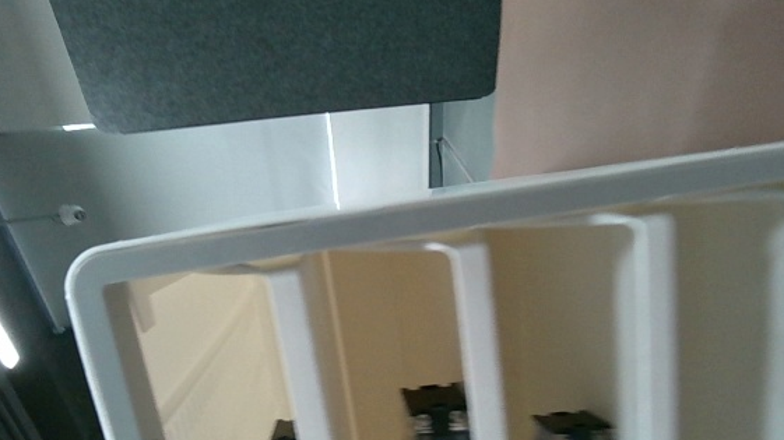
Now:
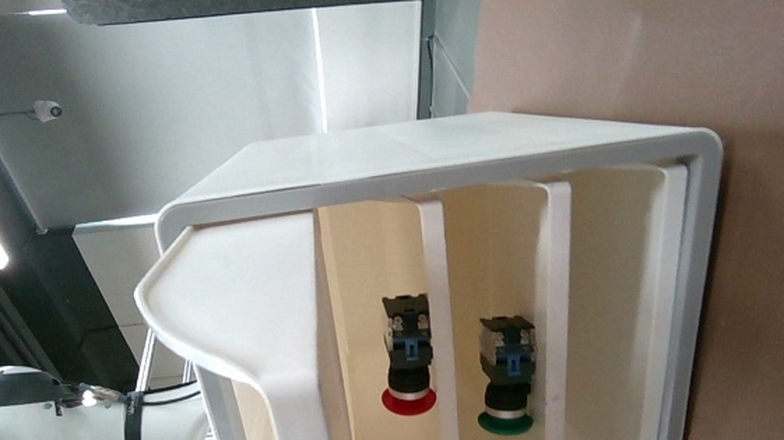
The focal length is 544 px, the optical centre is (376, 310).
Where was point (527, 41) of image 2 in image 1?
[556, 96]
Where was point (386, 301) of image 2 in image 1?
[408, 393]
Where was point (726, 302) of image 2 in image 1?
out of view
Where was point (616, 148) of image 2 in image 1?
[735, 163]
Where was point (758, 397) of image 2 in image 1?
out of view
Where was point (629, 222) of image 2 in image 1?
[741, 276]
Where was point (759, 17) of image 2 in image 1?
out of view
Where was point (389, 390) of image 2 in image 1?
out of view
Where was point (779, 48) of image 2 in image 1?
out of view
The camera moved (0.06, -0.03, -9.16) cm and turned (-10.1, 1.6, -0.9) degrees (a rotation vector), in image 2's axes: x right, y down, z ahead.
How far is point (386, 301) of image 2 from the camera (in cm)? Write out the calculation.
In image 1: (408, 393)
Lens distortion: small
Corrected for the turn = (408, 393) rotated by (10.1, -1.6, 0.9) degrees = (392, 297)
Disparity in x = 392 - 386 = 6 px, too small to triangulate
Depth by eye ≈ 36.5 cm
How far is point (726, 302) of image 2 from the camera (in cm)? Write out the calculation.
In image 1: out of view, so can't triangulate
Depth by eye ≈ 30.0 cm
